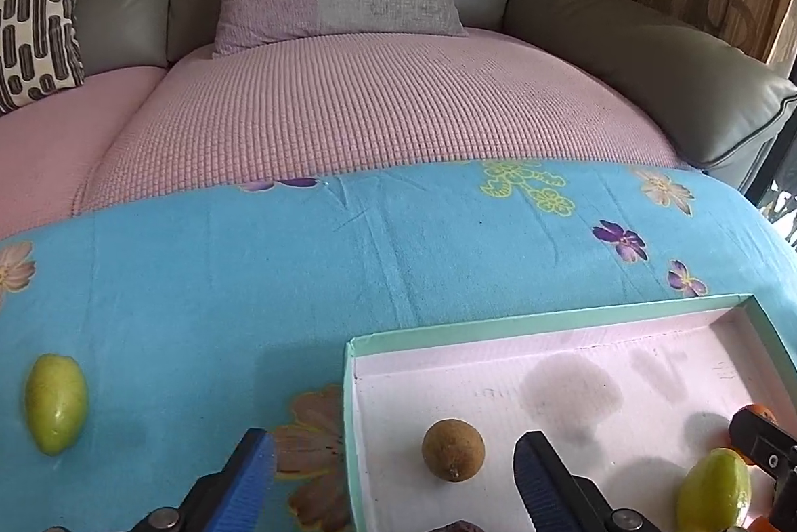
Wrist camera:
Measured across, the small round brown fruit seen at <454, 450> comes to 2.6cm.
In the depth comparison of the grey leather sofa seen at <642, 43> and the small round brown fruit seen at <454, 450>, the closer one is the small round brown fruit.
